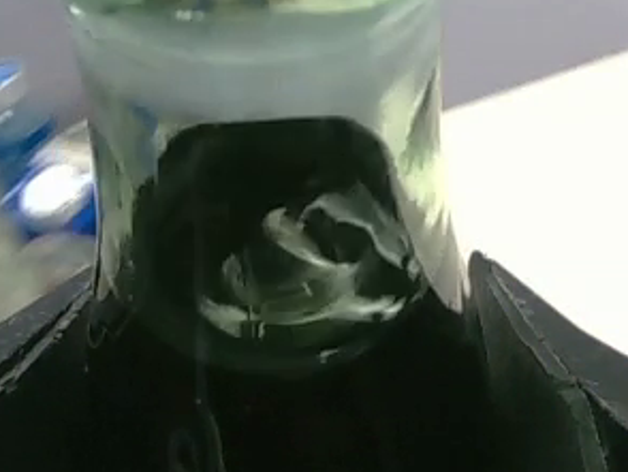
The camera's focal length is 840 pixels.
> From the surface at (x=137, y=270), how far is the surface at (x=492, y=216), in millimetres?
around 291 millimetres
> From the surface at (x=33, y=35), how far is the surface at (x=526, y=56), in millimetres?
around 530 millimetres
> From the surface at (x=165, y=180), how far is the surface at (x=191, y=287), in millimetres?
around 13 millimetres
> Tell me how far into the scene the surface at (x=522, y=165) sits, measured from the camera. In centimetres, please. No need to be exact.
around 39 centimetres
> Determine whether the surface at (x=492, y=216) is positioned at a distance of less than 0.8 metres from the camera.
yes
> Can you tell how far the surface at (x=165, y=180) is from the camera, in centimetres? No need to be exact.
around 9 centimetres
